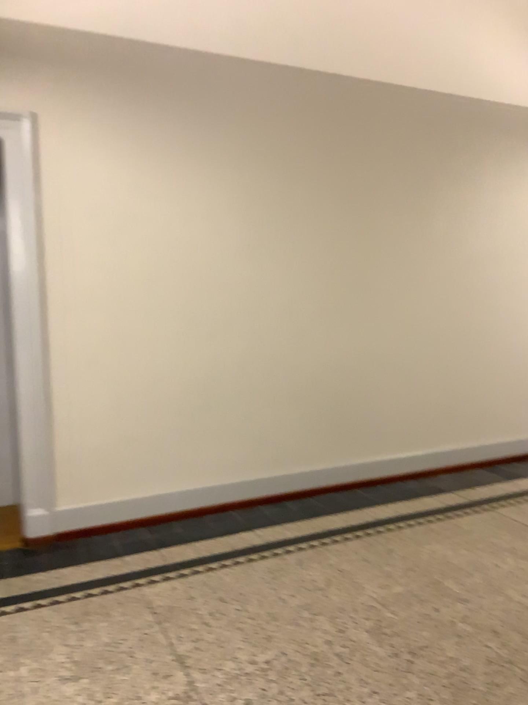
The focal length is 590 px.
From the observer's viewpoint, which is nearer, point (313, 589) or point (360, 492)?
point (313, 589)

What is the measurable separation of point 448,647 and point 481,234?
135 inches

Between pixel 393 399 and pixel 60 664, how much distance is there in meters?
3.05

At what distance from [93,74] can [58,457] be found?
7.52ft

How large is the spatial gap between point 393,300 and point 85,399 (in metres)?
2.41

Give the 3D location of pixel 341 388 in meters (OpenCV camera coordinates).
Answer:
(0.57, 0.28, 4.42)

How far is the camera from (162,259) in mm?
3750

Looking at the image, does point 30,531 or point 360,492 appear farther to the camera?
point 360,492

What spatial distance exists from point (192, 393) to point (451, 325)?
2.27 metres

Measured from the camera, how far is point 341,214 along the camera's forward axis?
4.30 m

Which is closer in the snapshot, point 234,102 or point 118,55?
point 118,55

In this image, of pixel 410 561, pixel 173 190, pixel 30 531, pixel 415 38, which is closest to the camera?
pixel 410 561

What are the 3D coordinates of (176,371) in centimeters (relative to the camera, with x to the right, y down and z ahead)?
(-58, 14, 385)

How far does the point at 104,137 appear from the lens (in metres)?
3.53

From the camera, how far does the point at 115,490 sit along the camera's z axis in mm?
3740

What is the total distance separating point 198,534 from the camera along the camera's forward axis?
3.62 metres

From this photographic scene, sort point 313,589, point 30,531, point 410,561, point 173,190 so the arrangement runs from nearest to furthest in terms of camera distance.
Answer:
point 313,589 < point 410,561 < point 30,531 < point 173,190

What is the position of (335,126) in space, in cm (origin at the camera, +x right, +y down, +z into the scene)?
(50, -160, 422)

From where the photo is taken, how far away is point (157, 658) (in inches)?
94.1

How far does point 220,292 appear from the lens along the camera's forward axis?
3.94m

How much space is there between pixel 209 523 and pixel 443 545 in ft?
4.73

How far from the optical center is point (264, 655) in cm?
242

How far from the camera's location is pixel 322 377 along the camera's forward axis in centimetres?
434
